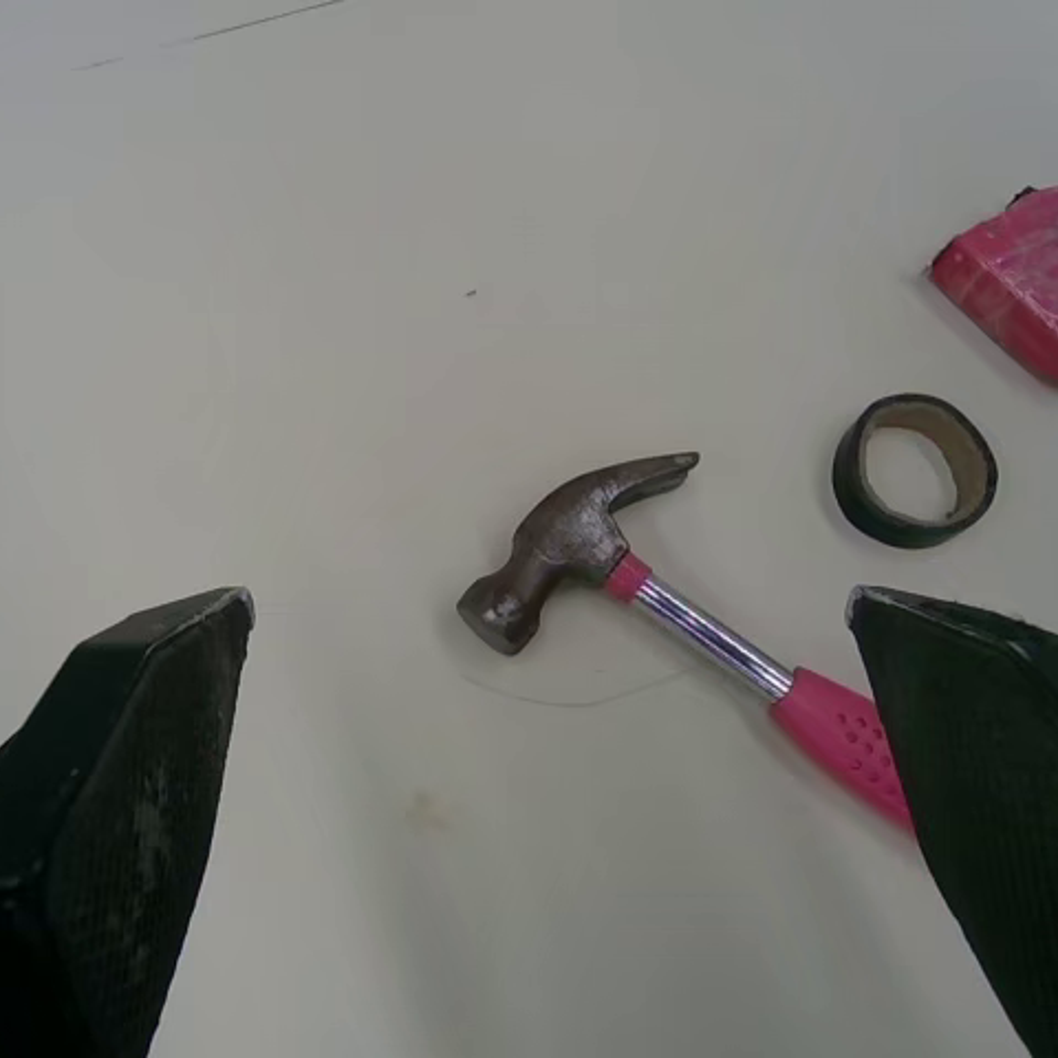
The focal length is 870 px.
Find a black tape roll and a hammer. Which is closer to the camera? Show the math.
Black tape roll: at (920, 413), depth ≈ 24.6 cm
Hammer: at (567, 538), depth ≈ 22.4 cm
Compare the depths: 22.4 < 24.6
Answer: hammer
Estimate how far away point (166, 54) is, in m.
0.307
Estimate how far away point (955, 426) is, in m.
0.244
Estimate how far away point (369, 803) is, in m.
0.214
